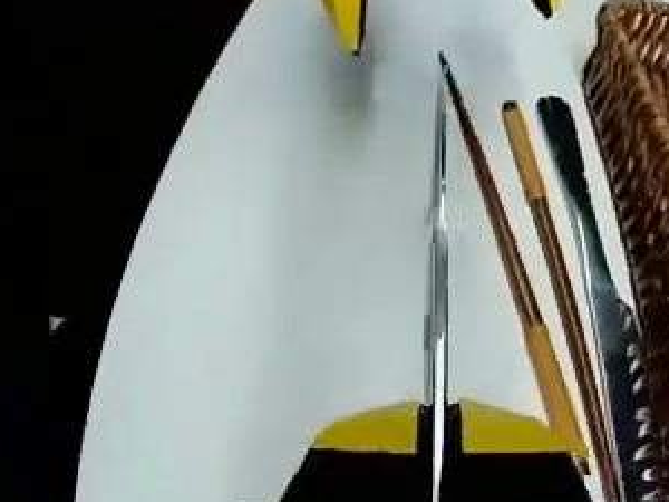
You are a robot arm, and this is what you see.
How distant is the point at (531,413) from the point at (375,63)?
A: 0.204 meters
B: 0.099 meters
A
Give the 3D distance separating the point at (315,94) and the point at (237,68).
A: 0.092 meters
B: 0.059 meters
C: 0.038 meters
B
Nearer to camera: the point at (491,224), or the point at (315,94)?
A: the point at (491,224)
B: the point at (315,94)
A
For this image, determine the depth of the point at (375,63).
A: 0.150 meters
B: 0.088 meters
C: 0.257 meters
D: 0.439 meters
C
